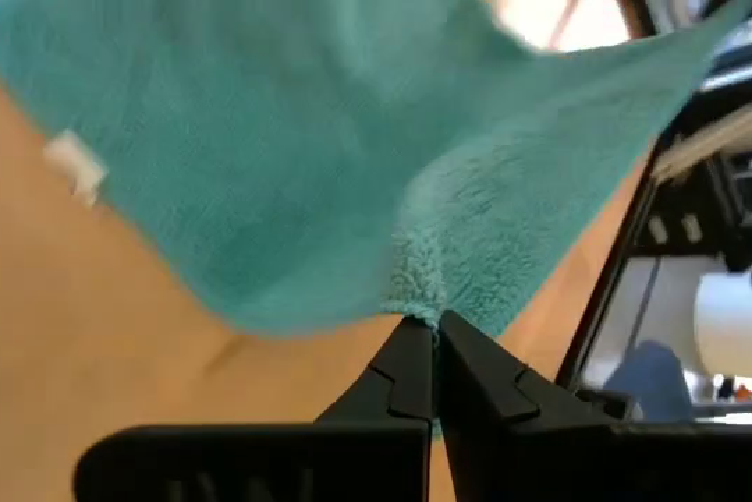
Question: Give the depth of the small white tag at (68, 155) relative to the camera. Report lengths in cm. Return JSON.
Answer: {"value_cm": 16.7}

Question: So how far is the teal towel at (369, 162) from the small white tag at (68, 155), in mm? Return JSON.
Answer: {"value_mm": 142}

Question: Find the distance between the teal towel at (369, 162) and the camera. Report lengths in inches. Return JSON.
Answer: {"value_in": 10.1}

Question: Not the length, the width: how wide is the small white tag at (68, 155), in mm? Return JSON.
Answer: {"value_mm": 12}

